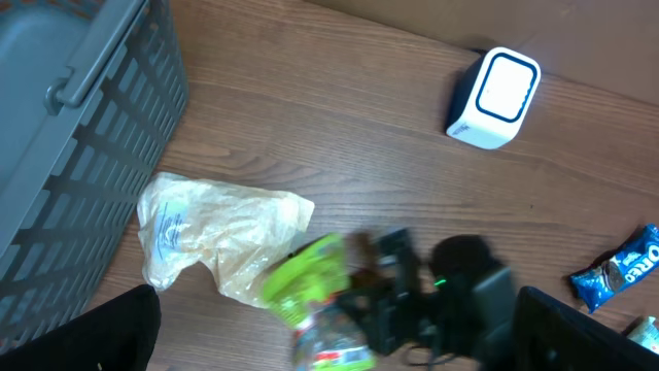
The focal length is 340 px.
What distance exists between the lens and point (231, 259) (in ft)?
1.387

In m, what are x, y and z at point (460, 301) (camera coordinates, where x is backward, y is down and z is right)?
(-0.287, 0.099, 0.112)

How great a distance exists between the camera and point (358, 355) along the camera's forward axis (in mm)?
432

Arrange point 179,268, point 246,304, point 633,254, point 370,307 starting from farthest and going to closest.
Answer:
point 633,254, point 246,304, point 179,268, point 370,307

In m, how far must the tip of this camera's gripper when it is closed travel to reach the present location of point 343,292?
0.350

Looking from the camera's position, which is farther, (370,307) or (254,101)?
(254,101)

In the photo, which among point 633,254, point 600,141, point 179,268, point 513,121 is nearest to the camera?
point 179,268

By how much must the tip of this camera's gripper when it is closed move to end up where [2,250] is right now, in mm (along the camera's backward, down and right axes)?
(-83, 1, -175)

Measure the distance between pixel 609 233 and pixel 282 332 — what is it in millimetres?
557

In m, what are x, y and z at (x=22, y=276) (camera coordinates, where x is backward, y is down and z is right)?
(-0.221, 0.060, -0.207)

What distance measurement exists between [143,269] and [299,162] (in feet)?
0.799

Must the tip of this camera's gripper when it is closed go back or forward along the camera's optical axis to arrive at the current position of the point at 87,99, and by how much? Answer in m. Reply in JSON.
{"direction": "forward", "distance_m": 0.094}

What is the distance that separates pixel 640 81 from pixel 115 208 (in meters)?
0.797

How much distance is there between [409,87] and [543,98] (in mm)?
245

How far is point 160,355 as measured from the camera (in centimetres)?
41.6

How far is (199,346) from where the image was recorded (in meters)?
0.425

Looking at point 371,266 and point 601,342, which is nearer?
point 601,342

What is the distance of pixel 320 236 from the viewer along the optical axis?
47.0cm

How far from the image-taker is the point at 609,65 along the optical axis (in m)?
0.535

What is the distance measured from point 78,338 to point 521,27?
0.604m

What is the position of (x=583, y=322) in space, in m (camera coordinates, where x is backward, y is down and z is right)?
(-0.070, 0.029, 0.053)

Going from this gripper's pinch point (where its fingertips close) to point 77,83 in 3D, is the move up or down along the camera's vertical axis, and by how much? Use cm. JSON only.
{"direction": "up", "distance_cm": 9.0}

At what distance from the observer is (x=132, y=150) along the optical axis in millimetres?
315

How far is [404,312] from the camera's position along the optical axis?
0.359 meters

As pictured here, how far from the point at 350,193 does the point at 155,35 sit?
306 millimetres

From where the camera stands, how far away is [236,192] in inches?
17.43
